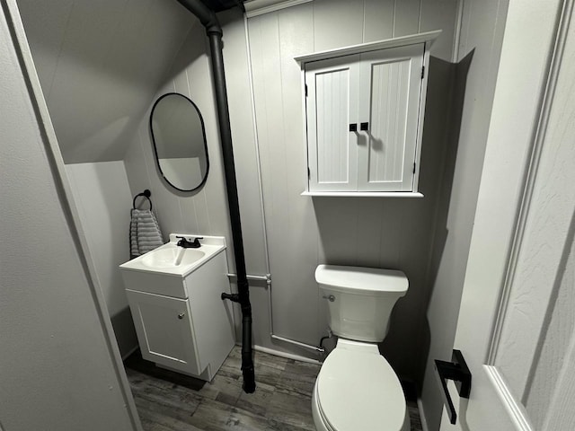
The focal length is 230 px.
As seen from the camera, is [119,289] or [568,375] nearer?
[568,375]

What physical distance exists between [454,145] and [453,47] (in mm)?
438

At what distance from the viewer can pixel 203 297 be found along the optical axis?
1.47 meters

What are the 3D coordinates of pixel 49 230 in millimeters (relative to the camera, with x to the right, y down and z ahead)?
(-567, 35, 550)

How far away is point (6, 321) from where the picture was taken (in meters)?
0.48

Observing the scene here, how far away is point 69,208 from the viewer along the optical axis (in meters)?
0.58

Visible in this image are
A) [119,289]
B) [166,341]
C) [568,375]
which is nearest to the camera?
[568,375]

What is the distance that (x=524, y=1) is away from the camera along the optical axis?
37 centimetres

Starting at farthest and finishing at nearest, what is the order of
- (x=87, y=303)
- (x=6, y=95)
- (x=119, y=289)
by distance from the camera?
(x=119, y=289) → (x=87, y=303) → (x=6, y=95)

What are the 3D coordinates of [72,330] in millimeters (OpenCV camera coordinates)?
(-558, 299, 597)

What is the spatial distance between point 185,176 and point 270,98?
82 cm

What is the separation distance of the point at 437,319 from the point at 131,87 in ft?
7.10

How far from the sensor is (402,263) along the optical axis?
134 centimetres

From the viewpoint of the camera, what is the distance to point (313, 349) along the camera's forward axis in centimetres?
165

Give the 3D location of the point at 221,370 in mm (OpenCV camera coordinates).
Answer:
(-481, 1128, 1677)

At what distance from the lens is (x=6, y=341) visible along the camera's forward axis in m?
0.48

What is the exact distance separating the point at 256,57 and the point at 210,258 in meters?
1.26

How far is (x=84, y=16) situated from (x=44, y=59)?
262 mm

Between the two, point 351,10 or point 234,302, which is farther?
point 234,302

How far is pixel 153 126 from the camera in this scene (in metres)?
1.65

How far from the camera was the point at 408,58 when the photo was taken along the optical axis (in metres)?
0.96

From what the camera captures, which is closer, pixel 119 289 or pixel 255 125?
pixel 255 125

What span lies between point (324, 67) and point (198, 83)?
0.85 m
